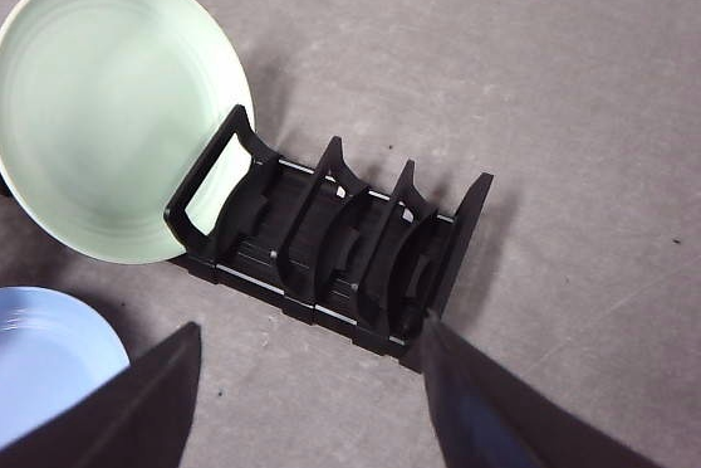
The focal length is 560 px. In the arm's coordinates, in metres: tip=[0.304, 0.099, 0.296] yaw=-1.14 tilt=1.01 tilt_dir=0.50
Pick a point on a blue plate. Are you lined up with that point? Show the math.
Blue plate: at (1, 359)
Where the gripper would land if lowered straight down: below the image
Error right in the image ≈ -0.241 m
Error up in the image ≈ 0.096 m
Image right, in the arm's axes = (cos(yaw), sin(yaw)) = (cos(-1.14), sin(-1.14)) = (0.418, -0.909)
Image up, in the arm's axes = (-sin(yaw), cos(yaw)) = (0.909, 0.418)
Move = error right * image right + error up * image up = -0.241 * (0.418, -0.909) + 0.096 * (0.909, 0.418) = (-0.013, 0.259) m
Target = tip + move = (0.304, 0.099) + (-0.013, 0.259) = (0.291, 0.358) m
Distance to move = sqrt((-0.013)^2 + 0.259^2) = 0.259 m
Lined up (within 0.02 m)? 0.259 >= 0.02, so no
